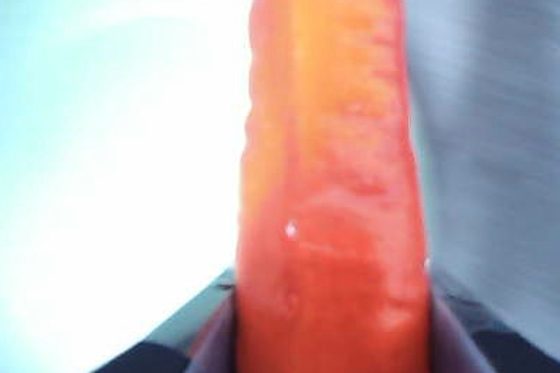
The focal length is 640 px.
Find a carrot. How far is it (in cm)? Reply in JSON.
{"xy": [331, 177], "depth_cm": 10.5}
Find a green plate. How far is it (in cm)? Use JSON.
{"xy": [53, 148], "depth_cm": 24.6}
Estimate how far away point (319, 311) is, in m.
0.099
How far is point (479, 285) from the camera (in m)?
0.215
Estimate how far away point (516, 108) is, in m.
0.221
